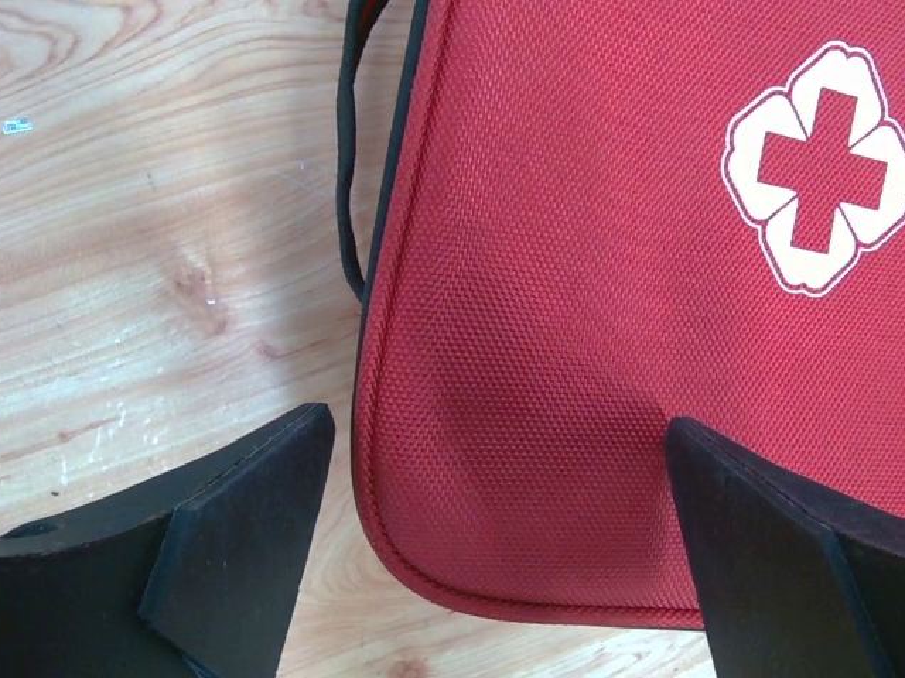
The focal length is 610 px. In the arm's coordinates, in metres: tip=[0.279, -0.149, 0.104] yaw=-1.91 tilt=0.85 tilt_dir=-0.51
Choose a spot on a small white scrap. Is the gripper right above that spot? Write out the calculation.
Small white scrap: at (14, 126)
Spot straight below the gripper: (495, 421)
Gap right in the picture ~ -0.151 m
Gap up in the picture ~ 0.089 m
Picture right, in the arm's axes = (cos(yaw), sin(yaw)) = (cos(-1.91), sin(-1.91)) = (-0.333, -0.943)
Picture up, in the arm's axes = (-sin(yaw), cos(yaw)) = (0.943, -0.333)
Move = gap right * picture right + gap up * picture up = -0.151 * (-0.333, -0.943) + 0.089 * (0.943, -0.333) = (0.134, 0.113) m
Goal = tip + move = (0.279, -0.149) + (0.134, 0.113) = (0.413, -0.036) m
Distance to move = sqrt(0.134**2 + 0.113**2) = 0.175 m
Lined up (within 0.02 m)? 0.175 >= 0.02, so no
